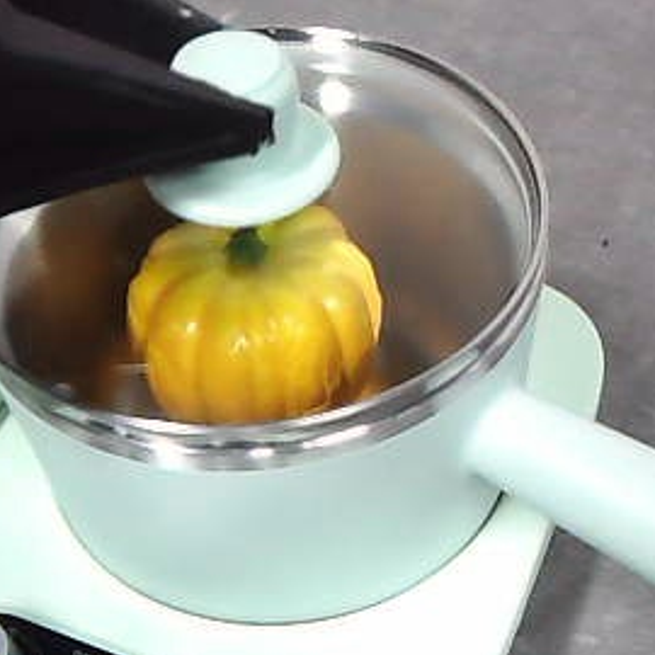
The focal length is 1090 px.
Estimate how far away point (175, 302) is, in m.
0.331
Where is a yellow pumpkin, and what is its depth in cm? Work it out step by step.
Position in the image: (255, 321)
Edges: (129, 335), (379, 301)
Size in the image = sqrt((379 - 129)^2 + (335 - 301)^2) = 252 px
True size ≈ 7.9 cm
Distance = focal length * true size / size in the image = 1090 * 7.9 / 252 = 34.2 cm
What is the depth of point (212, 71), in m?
0.258
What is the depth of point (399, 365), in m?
0.363
